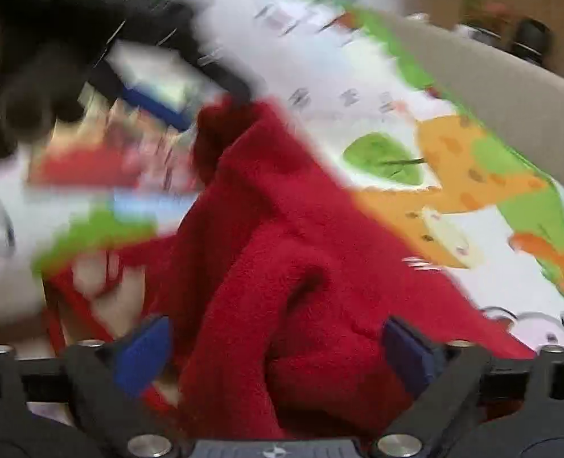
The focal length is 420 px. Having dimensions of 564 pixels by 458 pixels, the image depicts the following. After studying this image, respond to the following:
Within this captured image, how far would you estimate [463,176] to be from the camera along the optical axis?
0.766 metres

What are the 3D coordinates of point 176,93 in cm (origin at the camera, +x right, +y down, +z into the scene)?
(-16.6, -21.5, 63.5)

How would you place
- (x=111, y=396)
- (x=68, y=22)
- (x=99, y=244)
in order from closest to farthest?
1. (x=111, y=396)
2. (x=68, y=22)
3. (x=99, y=244)

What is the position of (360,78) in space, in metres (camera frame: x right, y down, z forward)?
(0.154, -0.293, 0.786)

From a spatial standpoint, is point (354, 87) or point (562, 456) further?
point (354, 87)

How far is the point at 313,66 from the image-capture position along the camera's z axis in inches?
29.17

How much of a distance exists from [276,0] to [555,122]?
1088mm

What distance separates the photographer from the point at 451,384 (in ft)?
0.252

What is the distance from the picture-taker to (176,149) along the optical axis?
1.723 feet

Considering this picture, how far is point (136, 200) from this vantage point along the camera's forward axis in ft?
1.392

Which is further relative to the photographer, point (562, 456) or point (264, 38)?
point (264, 38)

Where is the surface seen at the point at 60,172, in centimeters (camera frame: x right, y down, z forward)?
(-24.0, -6.1, 41.5)

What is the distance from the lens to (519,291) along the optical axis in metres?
0.488

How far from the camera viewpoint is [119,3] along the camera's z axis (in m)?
0.173

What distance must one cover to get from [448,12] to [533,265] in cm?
203.5

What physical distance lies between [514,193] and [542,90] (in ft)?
2.604

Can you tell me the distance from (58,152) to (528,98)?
58.68 inches

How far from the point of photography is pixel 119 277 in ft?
1.036

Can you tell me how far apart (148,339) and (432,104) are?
0.871 m

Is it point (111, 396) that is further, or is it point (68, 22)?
point (68, 22)

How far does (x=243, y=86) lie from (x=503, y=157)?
2.585 feet

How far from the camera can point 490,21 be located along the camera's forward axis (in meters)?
1.553

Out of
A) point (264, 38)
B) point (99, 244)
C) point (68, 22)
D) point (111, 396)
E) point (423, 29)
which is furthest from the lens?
point (423, 29)
